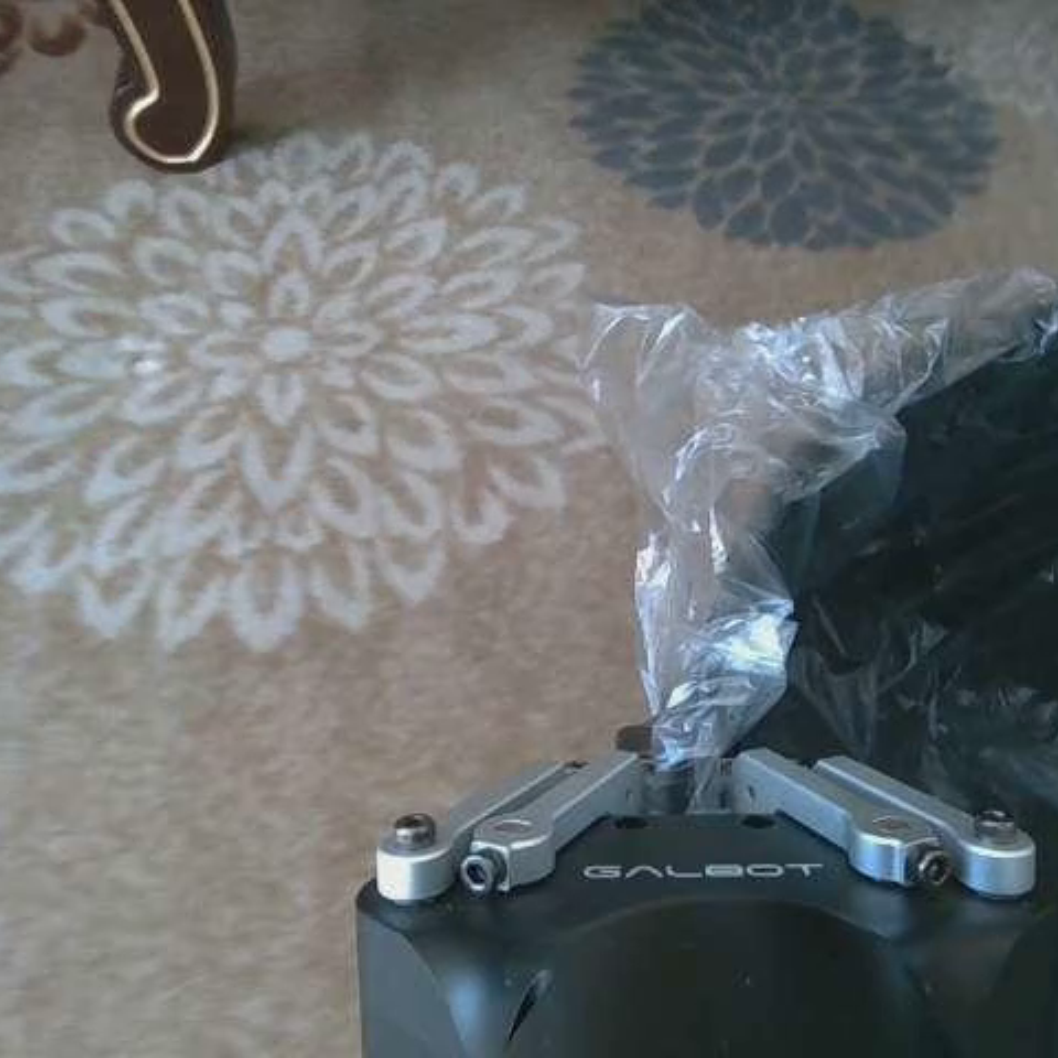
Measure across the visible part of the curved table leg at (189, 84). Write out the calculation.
Real size ≈ 8.0 cm
Edge pixels: (117, 84), (232, 84)
Apparent size = 232 − 117 = 115 px
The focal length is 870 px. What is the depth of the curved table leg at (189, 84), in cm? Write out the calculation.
Distance = focal length × real size / apparent size = 870 × 8.0 / 115 = 60.5 cm
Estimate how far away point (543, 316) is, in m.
0.61
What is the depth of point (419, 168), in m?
0.69
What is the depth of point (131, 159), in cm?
66.8
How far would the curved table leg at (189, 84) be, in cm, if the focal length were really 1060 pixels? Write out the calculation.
Distance = focal length × real size / apparent size = 1060 × 8.0 / 115 = 73.7 cm
